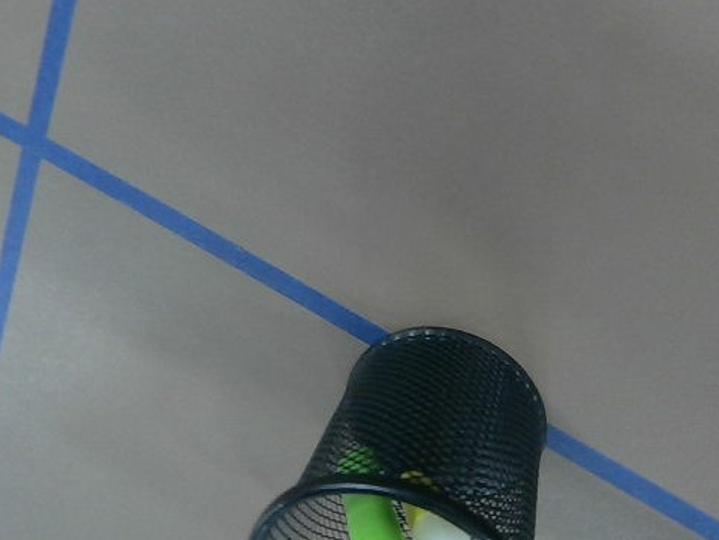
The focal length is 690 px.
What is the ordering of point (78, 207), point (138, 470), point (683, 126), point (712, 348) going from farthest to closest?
point (138, 470) > point (78, 207) > point (712, 348) > point (683, 126)

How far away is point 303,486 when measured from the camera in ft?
0.688

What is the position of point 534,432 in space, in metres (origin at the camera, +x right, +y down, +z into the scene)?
(0.064, 0.059, 0.257)

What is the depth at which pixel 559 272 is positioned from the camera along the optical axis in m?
0.251

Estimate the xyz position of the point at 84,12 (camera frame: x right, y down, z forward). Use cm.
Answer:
(-10.7, -10.0, 26.2)

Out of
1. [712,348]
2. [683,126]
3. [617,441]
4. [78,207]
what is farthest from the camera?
[78,207]

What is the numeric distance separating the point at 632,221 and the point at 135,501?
0.281m

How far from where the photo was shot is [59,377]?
34.5 centimetres

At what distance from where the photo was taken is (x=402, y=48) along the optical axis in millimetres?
234

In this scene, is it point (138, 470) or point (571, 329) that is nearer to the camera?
point (571, 329)

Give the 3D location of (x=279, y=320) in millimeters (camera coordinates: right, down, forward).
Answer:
(-34, 21, 294)

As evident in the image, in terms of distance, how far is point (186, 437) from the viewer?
33.6cm

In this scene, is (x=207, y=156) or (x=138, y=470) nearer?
(x=207, y=156)

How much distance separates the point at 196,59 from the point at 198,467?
0.644 feet

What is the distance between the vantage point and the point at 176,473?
348mm

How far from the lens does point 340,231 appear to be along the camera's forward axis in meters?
0.269

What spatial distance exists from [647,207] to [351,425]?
124 mm

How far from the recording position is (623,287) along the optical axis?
0.810ft

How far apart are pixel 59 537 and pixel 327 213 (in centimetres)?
26.6

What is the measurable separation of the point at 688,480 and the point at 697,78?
0.152 metres

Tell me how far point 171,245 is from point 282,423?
95mm

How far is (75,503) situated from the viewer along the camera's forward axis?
1.243 feet

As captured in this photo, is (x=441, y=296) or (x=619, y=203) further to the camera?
(x=441, y=296)
